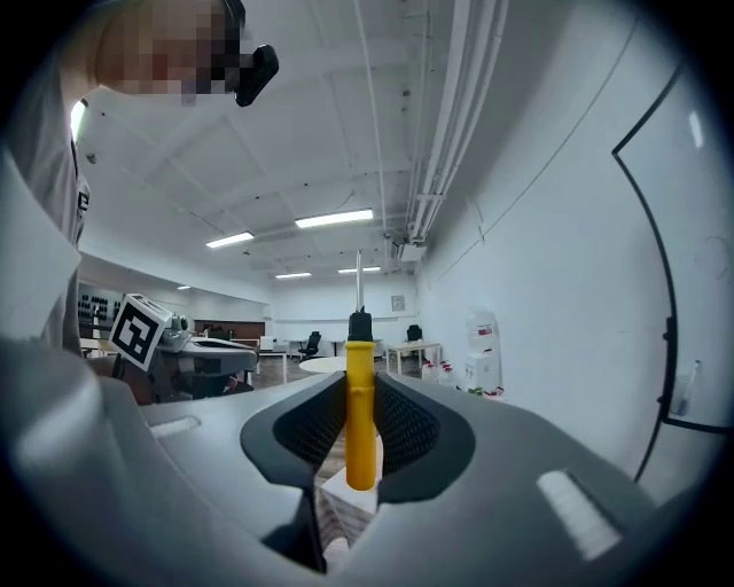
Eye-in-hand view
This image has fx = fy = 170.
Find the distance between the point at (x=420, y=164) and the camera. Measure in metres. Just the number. 1.881
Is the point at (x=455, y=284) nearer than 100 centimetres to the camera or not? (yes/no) no
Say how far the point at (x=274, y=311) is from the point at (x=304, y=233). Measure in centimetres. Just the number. 378.2
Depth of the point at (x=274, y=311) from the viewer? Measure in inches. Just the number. 242.2
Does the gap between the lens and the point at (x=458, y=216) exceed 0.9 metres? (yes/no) yes
